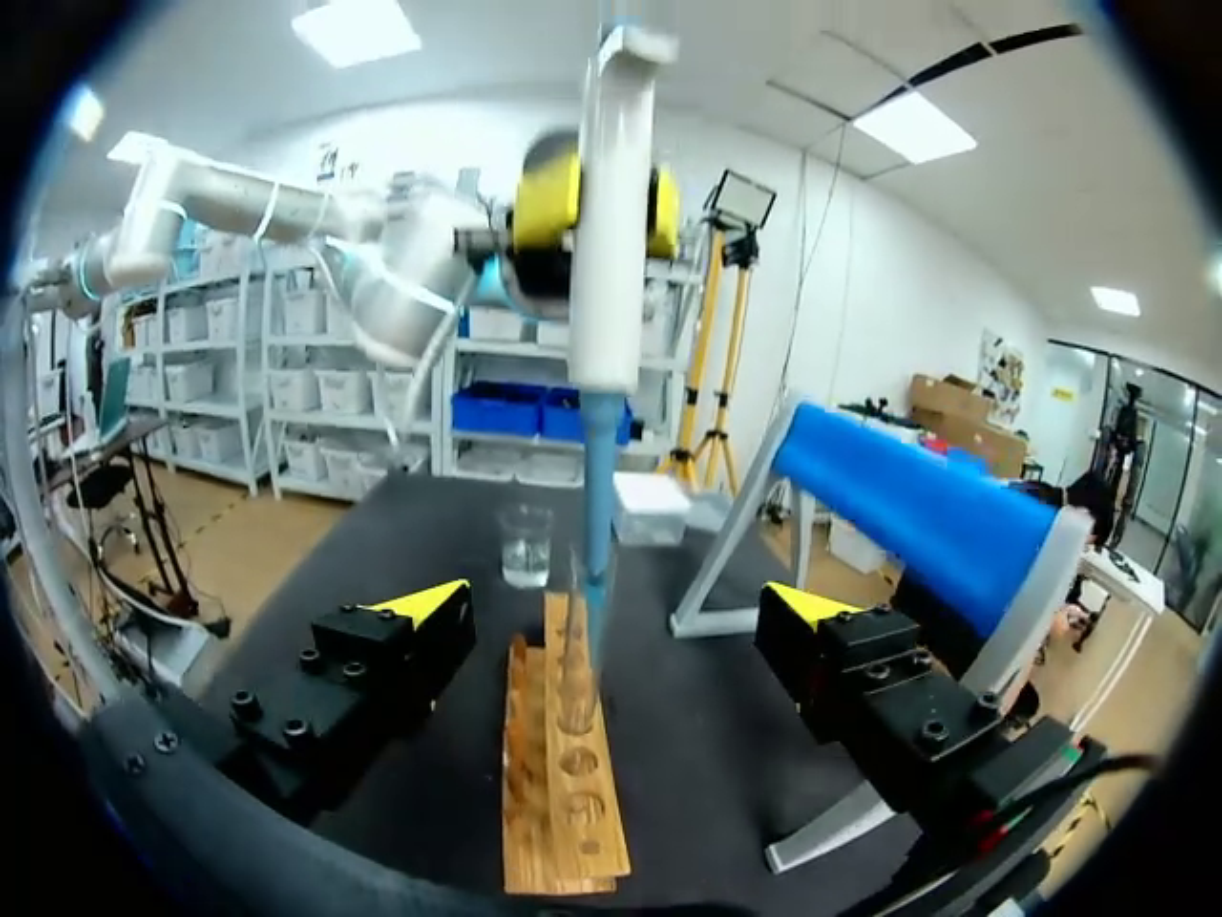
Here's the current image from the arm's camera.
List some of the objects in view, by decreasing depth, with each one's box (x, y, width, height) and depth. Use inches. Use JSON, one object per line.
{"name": "cardboard box", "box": [909, 374, 84, 48], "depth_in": 91.9}
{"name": "white storage bin", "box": [516, 453, 68, 34], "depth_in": 85.6}
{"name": "white storage bin", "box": [829, 516, 57, 57], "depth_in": 80.3}
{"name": "white storage bin", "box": [284, 439, 43, 42], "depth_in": 71.3}
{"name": "blue storage bin", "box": [542, 388, 90, 57], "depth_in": 71.2}
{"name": "white storage bin", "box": [321, 443, 40, 54], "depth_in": 70.0}
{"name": "blue storage bin", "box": [453, 382, 95, 55], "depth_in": 69.3}
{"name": "white storage bin", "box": [537, 321, 32, 27], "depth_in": 67.3}
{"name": "white storage bin", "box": [315, 369, 55, 46], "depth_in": 67.1}
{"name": "white storage bin", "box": [468, 306, 55, 36], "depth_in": 65.8}
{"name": "white storage bin", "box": [267, 369, 52, 42], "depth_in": 63.9}
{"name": "white storage bin", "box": [283, 288, 44, 48], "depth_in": 62.2}
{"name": "white storage bin", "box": [613, 472, 78, 74], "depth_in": 22.8}

